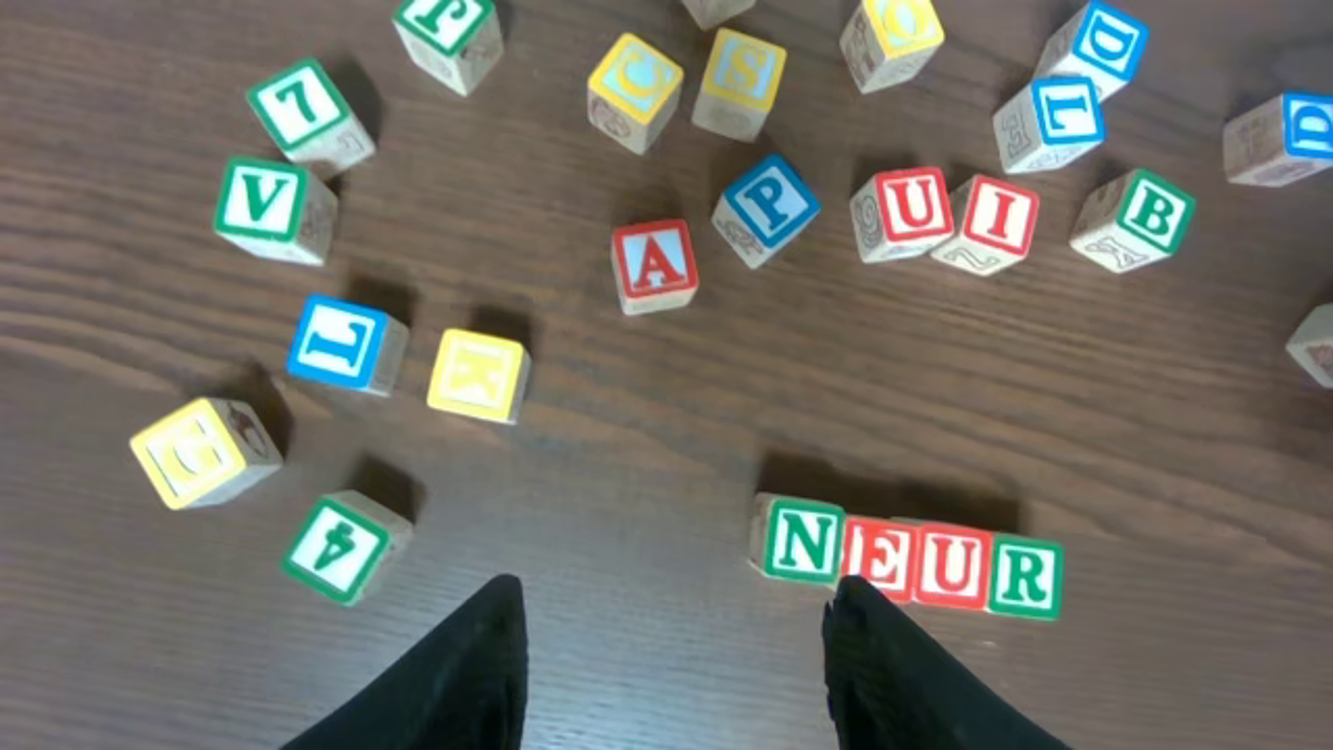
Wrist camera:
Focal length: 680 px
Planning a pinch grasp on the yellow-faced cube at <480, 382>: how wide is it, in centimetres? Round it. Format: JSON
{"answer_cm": 3}
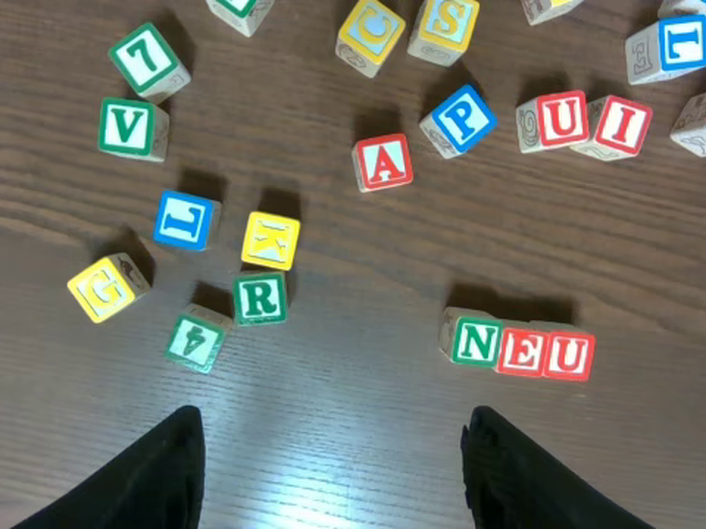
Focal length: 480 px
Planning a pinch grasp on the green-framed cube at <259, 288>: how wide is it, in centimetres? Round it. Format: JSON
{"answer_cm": 3}
